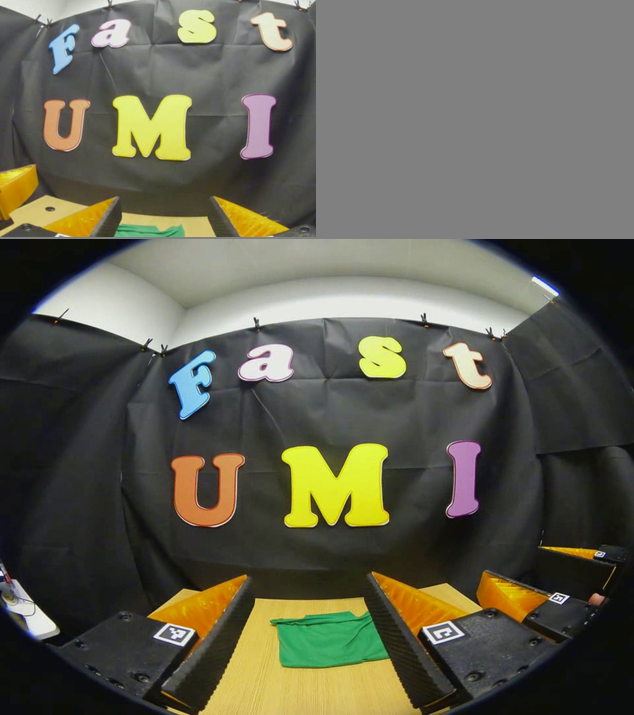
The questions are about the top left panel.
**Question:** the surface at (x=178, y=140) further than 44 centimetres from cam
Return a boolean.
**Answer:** True

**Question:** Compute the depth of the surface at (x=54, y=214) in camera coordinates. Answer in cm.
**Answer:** Somewhere near 61.8 centimetres.

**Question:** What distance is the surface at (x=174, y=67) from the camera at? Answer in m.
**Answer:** Approximately 0.790 metres.

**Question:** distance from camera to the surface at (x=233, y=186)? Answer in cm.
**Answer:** Maybe 68.4 centimetres.

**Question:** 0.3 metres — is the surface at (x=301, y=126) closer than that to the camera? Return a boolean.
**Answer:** False

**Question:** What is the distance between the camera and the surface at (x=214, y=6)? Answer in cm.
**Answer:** About 80.2 centimetres from the camera.

